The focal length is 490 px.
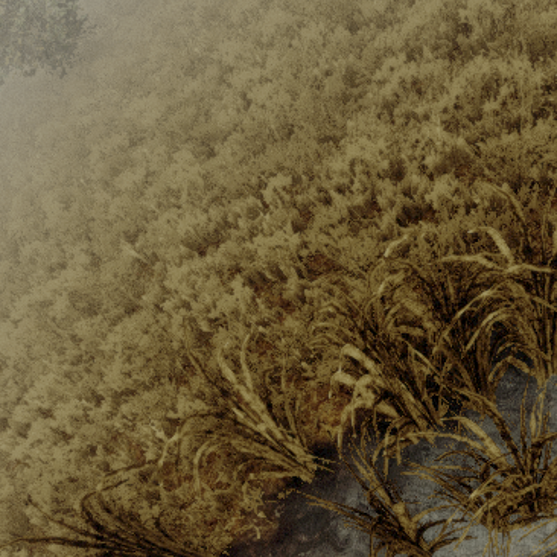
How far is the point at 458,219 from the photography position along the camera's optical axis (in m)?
4.56

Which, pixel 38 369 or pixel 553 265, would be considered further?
pixel 38 369

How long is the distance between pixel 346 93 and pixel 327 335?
5658 millimetres

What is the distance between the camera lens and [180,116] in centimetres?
894

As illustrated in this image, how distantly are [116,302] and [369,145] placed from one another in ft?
13.0

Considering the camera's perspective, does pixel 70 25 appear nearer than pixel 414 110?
No

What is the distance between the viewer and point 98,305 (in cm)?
758

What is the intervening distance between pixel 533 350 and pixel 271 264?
3137 mm

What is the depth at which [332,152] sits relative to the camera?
650 centimetres

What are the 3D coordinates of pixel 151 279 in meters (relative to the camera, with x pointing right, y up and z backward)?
(-1.87, -0.05, -7.06)

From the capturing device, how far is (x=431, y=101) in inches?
242

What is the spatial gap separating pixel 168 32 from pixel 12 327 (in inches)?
357

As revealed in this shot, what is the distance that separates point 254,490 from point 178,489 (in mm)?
783

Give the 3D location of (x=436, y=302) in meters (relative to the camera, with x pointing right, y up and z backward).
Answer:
(0.89, -0.15, -2.85)

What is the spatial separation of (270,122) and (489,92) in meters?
2.98

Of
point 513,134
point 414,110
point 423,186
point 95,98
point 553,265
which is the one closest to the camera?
point 553,265

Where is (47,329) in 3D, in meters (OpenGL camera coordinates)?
(-3.56, -0.81, -7.25)

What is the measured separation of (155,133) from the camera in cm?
920

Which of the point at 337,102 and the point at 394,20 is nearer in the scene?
the point at 337,102

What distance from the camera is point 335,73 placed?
23.4 ft

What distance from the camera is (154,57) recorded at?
41.5 feet

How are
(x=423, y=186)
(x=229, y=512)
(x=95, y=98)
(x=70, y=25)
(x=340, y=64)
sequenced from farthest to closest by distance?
(x=70, y=25) > (x=95, y=98) > (x=340, y=64) > (x=423, y=186) > (x=229, y=512)

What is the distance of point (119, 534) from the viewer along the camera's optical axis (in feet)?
10.3
